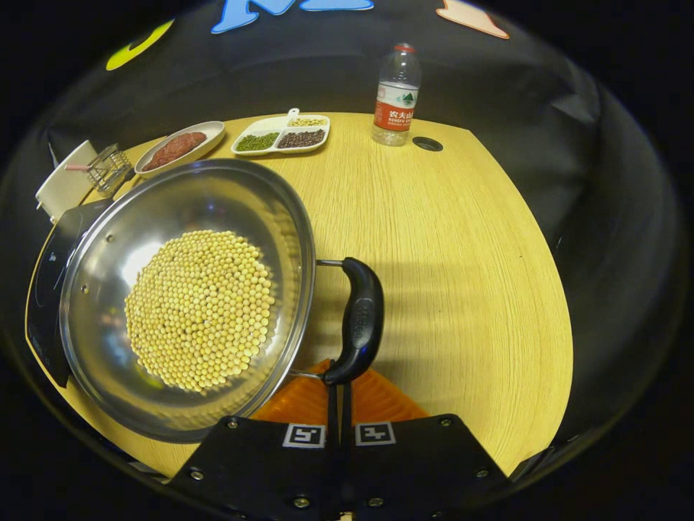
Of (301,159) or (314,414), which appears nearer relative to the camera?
(314,414)

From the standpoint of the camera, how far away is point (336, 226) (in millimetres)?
245

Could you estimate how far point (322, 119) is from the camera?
1.263 ft

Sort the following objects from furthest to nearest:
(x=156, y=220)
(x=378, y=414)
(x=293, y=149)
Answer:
(x=293, y=149)
(x=156, y=220)
(x=378, y=414)

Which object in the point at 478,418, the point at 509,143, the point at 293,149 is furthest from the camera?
the point at 509,143

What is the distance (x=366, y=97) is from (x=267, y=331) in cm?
53.2

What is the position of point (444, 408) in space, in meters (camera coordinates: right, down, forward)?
(0.083, 0.137, 0.143)

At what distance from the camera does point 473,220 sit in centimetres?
25.9

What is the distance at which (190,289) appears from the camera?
18.0 cm

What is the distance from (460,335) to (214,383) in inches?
8.41

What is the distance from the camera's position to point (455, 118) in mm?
403

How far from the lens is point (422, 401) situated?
0.148m

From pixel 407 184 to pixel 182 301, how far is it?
1.001 ft

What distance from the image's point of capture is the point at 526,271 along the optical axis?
0.221 meters

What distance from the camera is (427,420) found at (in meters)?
0.062

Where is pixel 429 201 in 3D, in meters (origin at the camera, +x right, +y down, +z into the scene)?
(0.104, -0.084, 0.272)

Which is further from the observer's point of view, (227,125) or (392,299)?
(227,125)

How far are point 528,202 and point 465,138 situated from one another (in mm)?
274

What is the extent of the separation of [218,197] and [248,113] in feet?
1.382

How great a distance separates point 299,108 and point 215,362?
56.5 cm

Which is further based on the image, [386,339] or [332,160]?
[332,160]

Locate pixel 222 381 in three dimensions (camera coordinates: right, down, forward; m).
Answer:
(-0.096, 0.107, 0.139)

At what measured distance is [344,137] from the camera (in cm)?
35.7
